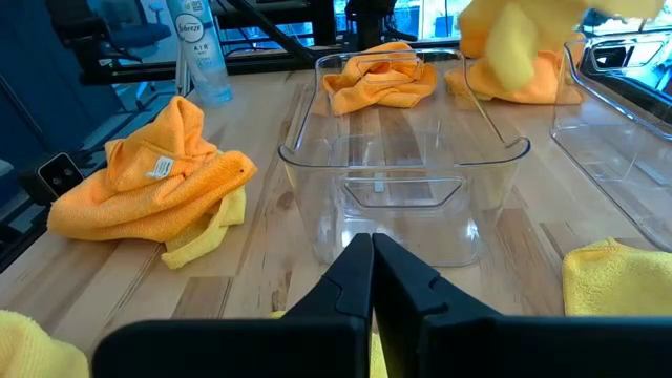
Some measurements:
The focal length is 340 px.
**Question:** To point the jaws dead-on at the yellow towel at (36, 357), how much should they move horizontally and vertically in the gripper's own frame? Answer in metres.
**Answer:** Left 0.18 metres, then down 0.10 metres

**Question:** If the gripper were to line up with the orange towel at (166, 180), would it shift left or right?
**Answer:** Left

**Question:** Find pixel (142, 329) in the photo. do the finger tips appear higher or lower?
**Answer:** Higher

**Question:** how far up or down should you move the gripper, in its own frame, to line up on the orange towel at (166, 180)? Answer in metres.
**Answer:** Down 0.05 metres

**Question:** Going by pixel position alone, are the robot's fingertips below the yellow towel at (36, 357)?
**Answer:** No

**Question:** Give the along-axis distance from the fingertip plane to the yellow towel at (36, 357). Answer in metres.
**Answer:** 0.05 metres

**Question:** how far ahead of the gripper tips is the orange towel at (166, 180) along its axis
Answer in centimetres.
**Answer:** 20 centimetres

